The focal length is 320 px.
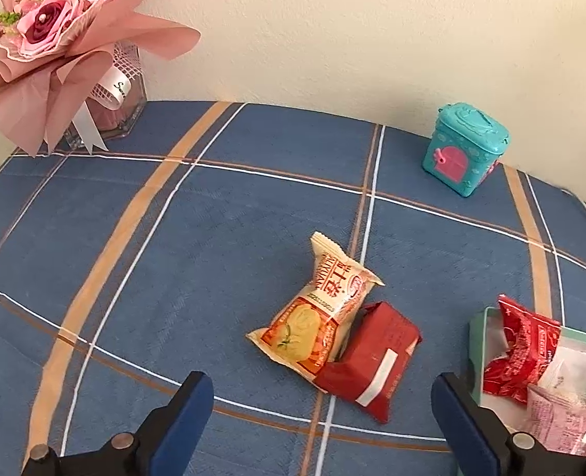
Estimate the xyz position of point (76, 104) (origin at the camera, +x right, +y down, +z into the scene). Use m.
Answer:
(-0.224, -0.149, 0.254)

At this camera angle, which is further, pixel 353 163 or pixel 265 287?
pixel 353 163

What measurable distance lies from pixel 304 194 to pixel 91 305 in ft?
0.76

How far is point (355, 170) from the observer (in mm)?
350

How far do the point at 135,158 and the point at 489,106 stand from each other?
46.8 cm

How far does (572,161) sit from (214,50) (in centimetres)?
55.8

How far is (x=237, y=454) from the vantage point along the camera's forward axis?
0.585ft

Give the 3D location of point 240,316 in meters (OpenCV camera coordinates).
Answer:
(-0.042, 0.061, 0.242)

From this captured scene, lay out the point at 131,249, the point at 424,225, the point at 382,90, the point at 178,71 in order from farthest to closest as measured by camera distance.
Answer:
the point at 178,71 > the point at 382,90 > the point at 424,225 > the point at 131,249

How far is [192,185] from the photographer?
13.00 inches

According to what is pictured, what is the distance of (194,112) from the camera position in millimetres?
432

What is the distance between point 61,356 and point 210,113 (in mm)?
361

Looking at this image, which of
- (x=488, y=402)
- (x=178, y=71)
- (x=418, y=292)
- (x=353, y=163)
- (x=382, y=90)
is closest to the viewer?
(x=488, y=402)

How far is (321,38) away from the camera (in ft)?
1.16

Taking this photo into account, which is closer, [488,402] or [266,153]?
[488,402]

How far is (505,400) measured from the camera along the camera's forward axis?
195mm

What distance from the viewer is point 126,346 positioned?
0.22 m

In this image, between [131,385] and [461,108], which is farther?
[461,108]

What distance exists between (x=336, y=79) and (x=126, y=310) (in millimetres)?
371

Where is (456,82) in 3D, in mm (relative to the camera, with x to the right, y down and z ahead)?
(205, -216, 344)

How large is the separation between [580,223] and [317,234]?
42.3cm

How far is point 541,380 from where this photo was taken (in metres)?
0.18

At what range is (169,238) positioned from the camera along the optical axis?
0.29 meters
